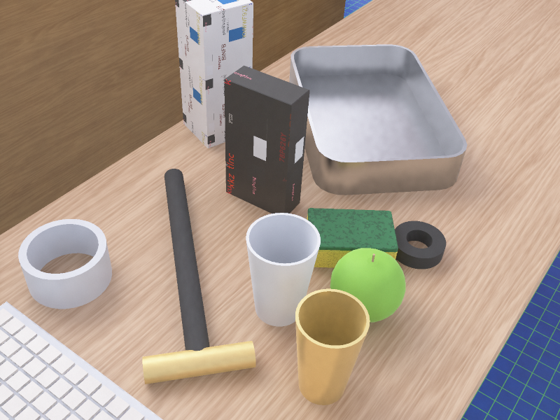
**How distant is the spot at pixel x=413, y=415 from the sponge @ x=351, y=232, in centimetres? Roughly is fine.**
Roughly 22cm

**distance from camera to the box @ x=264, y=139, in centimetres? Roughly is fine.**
Roughly 75cm

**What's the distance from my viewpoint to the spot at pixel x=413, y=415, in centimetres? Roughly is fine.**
Roughly 62cm

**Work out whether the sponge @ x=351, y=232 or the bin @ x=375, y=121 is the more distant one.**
The bin

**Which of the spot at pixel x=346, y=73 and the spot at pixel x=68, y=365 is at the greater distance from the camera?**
The spot at pixel x=346, y=73

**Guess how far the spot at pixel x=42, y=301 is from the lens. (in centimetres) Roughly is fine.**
Roughly 69cm

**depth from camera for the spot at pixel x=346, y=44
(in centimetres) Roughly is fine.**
Roughly 118cm

